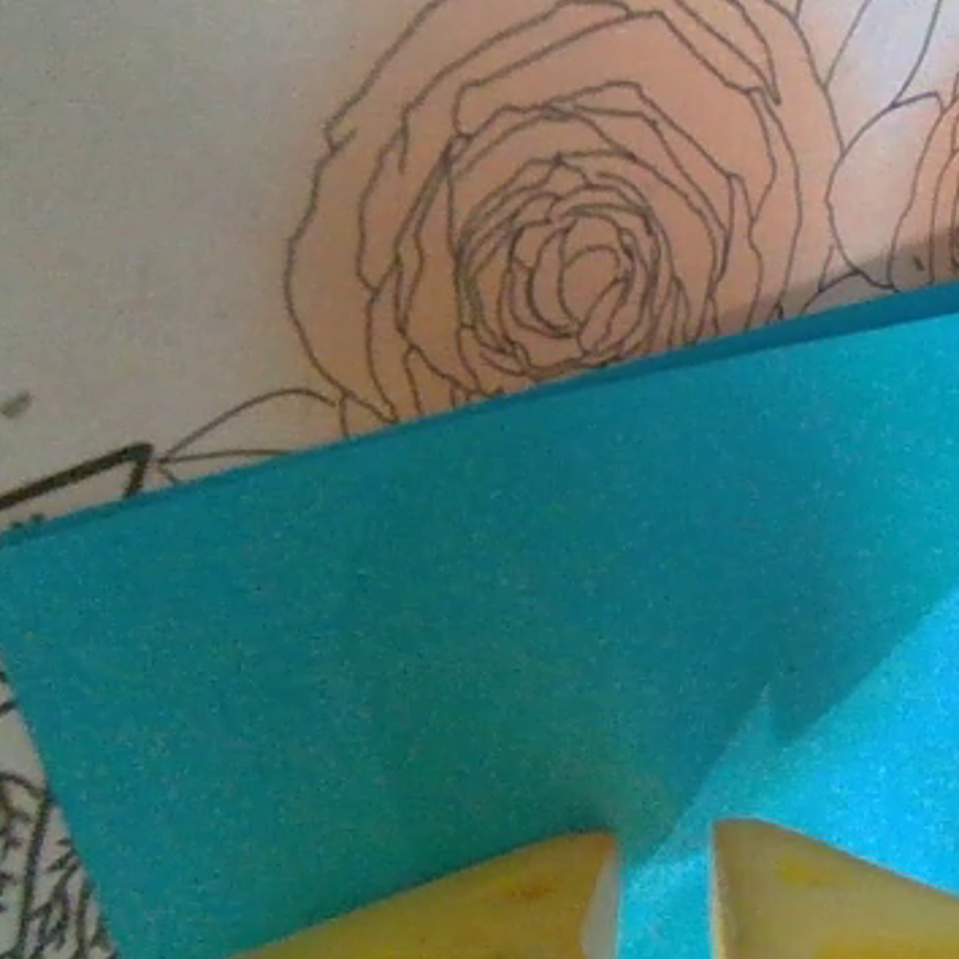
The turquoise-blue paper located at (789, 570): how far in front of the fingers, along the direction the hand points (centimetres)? 0.6 cm
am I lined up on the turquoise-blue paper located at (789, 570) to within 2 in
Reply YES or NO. YES
